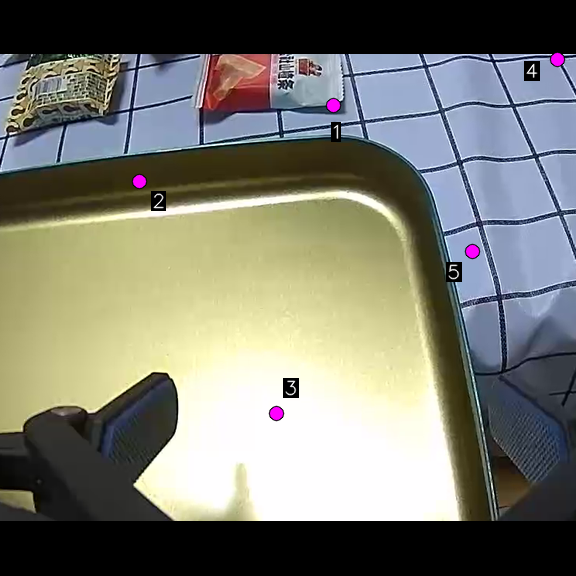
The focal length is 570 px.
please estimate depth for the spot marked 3 Approximately 21.9 cm
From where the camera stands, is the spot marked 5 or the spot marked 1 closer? The spot marked 5
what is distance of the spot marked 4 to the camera Approximately 29.1 cm
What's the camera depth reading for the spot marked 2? Approximately 25.1 cm
